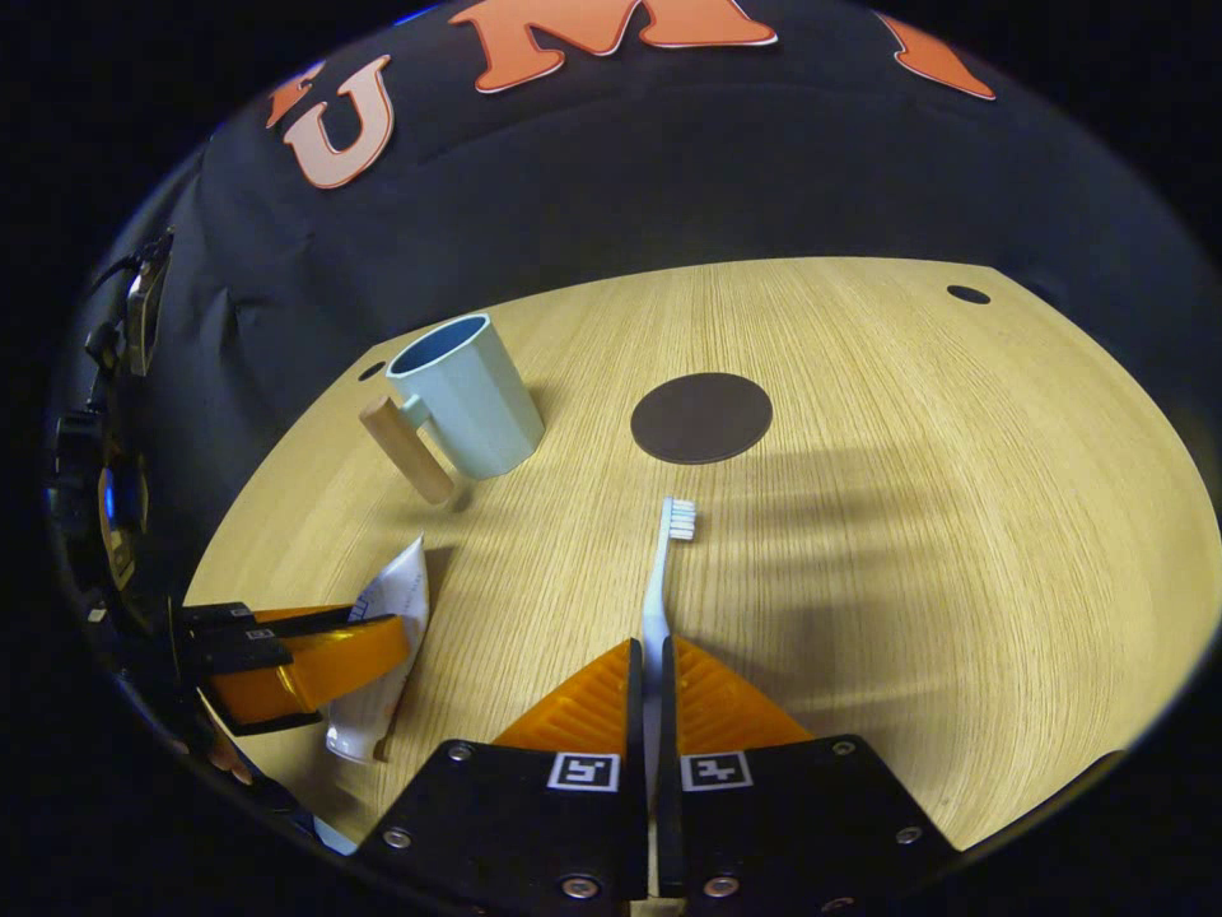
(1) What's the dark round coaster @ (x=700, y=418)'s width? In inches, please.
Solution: I'd put it at 3.4 inches.
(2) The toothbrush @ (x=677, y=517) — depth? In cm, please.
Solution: The toothbrush @ (x=677, y=517) sits about 19.0 centimetres away.
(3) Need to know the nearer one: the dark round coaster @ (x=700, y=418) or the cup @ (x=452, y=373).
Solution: It looks like the cup is nearer.
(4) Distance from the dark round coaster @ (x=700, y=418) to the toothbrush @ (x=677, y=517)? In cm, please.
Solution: 8.6 centimetres
